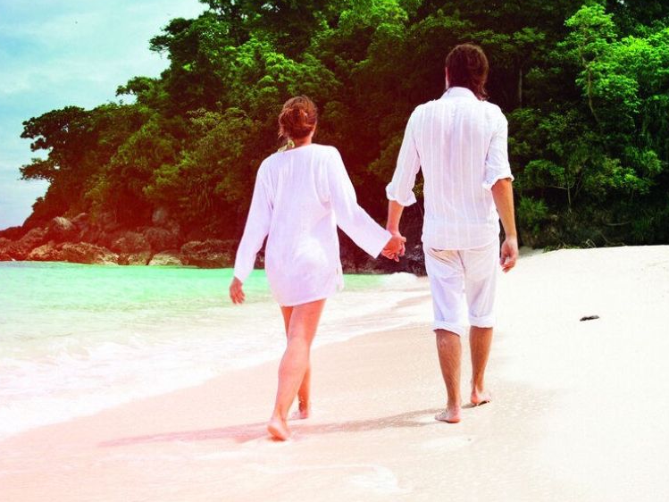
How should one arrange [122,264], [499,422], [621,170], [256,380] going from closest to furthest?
[499,422] < [256,380] < [621,170] < [122,264]

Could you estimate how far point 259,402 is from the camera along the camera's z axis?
489 cm

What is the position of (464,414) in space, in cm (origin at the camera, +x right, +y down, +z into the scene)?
(71, 88, 387)

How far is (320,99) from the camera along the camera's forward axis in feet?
113

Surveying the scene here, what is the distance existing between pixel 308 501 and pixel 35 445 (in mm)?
2114

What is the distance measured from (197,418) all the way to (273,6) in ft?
156

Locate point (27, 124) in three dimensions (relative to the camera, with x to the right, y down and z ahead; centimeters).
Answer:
(-2679, -1116, 6474)

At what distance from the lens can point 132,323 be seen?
10.3 metres

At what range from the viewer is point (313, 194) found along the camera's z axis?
13.2 feet

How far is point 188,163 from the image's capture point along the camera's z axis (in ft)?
139

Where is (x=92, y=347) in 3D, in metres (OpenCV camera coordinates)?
(-2.58, 1.03, 7.97)

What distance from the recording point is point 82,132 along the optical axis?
63.4 metres

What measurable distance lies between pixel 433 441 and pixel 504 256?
1.28 meters

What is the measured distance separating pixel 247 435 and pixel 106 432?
93 centimetres

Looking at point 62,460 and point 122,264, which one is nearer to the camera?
point 62,460

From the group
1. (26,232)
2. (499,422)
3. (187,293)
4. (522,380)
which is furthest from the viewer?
(26,232)

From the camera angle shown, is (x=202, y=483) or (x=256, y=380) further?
(x=256, y=380)

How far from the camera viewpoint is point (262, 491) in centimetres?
281

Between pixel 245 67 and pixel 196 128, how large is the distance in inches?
209

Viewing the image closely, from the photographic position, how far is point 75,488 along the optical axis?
3.07m

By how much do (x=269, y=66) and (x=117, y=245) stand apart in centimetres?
1851

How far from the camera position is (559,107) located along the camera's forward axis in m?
25.1

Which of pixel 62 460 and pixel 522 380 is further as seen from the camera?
pixel 522 380
